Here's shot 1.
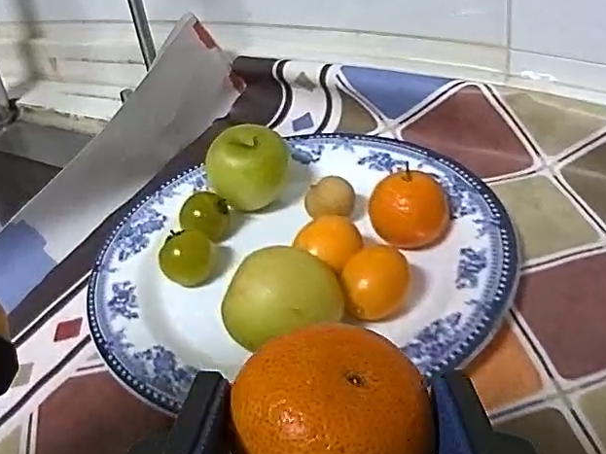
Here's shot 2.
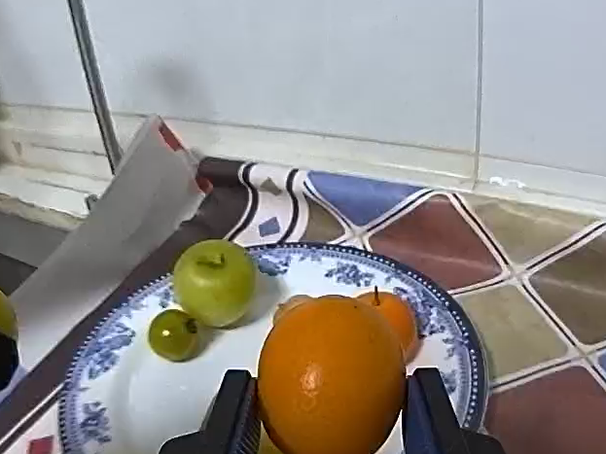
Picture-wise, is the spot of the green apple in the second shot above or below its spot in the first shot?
below
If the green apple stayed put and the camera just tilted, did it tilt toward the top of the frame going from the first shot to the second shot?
yes
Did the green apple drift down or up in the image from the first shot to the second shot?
down
